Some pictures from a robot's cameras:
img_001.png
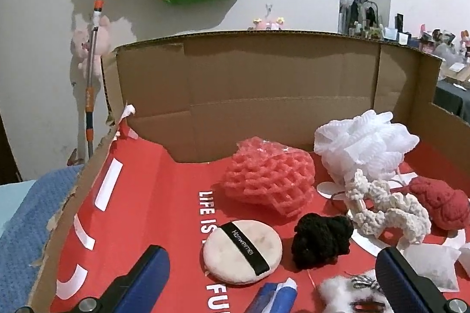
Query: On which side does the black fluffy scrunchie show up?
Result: right
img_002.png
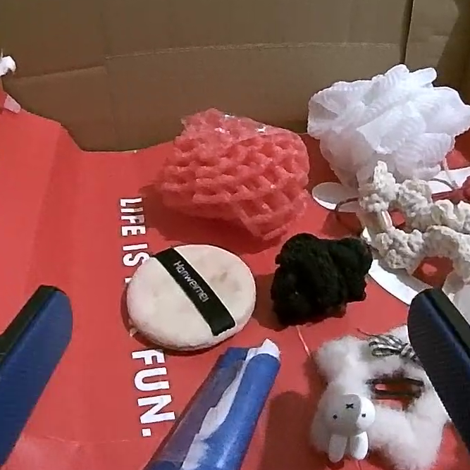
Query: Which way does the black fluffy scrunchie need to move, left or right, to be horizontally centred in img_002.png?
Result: left
